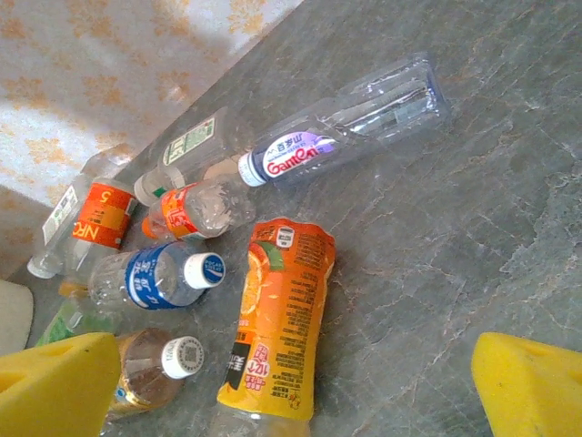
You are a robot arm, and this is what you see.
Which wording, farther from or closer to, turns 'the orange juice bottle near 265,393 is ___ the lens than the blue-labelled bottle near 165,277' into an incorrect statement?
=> farther from
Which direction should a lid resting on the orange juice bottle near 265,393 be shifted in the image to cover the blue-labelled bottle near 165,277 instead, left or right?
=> left
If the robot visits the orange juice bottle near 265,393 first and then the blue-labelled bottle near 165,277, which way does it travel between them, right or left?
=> left
